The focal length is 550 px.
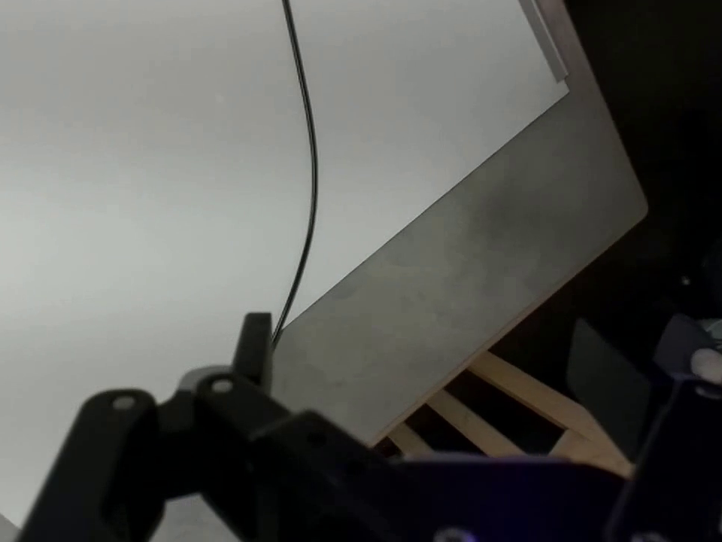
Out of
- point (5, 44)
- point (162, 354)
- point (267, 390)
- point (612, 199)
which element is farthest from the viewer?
point (612, 199)

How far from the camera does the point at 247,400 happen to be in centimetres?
10.9

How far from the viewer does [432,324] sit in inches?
20.64

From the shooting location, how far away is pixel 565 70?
509 millimetres

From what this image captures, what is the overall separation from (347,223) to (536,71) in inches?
8.58

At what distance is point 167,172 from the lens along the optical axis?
0.407m

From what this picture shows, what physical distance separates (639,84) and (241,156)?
121.2cm

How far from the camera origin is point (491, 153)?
19.84 inches

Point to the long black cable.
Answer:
(314, 165)

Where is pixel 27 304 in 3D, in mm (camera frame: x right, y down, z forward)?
(-245, 25, 391)

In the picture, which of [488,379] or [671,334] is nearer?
[488,379]

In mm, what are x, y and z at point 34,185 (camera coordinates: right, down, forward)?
(-231, -60, 377)

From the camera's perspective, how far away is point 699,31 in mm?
1353

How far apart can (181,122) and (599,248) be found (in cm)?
42.5

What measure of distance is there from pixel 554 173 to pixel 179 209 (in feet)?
1.140

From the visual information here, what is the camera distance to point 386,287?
49.9cm

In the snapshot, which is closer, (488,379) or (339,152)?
(339,152)

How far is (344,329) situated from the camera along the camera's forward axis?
49.2cm
